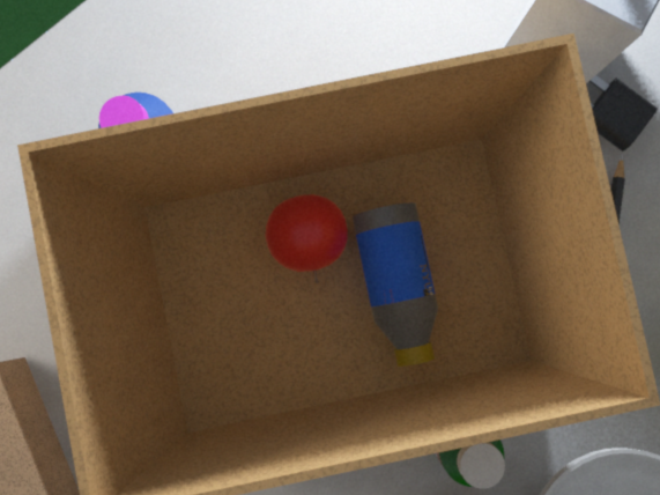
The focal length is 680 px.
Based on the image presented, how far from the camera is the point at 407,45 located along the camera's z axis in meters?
0.588

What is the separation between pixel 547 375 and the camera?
1.563 ft

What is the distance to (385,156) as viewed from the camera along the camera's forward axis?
22.40 inches

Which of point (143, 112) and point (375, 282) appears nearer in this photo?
point (143, 112)

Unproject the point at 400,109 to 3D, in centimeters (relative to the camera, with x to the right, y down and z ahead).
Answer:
(4.4, -8.6, 42.7)

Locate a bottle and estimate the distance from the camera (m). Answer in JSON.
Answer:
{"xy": [398, 279], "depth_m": 0.518}

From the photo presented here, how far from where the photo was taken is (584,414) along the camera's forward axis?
34.7 cm

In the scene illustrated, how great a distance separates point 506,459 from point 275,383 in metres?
0.202

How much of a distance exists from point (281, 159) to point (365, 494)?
28.3 centimetres

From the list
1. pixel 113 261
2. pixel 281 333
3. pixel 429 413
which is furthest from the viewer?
pixel 281 333

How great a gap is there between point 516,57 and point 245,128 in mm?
157

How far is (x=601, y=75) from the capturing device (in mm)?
584

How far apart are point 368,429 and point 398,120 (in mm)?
201

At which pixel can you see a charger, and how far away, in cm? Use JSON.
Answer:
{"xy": [620, 112], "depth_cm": 56.1}

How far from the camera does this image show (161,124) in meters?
0.361

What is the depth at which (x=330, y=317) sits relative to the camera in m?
0.568

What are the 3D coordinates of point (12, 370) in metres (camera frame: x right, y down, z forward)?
(-0.250, 0.097, 0.541)

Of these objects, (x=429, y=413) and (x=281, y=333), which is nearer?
(x=429, y=413)

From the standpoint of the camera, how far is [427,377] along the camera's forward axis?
22.19 inches
